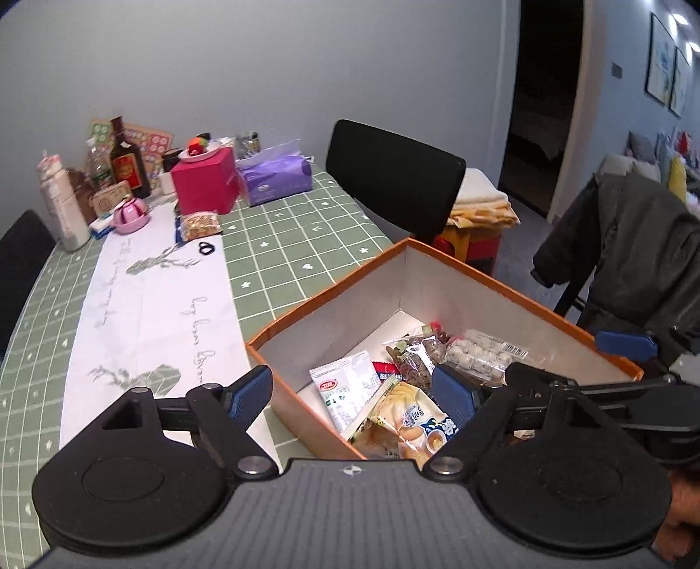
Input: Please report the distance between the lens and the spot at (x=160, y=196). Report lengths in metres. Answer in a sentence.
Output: The spot at (x=160, y=196) has a depth from the camera of 0.744 metres.
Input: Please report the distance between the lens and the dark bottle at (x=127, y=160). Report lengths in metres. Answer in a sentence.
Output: The dark bottle at (x=127, y=160) has a depth from the camera of 0.668 metres.
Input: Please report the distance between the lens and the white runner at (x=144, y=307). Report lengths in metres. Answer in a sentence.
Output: The white runner at (x=144, y=307) has a depth from the camera of 0.436 metres.
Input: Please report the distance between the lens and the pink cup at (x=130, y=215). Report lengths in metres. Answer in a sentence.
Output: The pink cup at (x=130, y=215) has a depth from the camera of 0.586 metres.
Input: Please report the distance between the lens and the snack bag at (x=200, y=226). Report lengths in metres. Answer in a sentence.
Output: The snack bag at (x=200, y=226) has a depth from the camera of 0.558 metres.
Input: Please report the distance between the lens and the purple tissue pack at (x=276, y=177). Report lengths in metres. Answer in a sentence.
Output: The purple tissue pack at (x=276, y=177) has a depth from the camera of 0.639 metres.
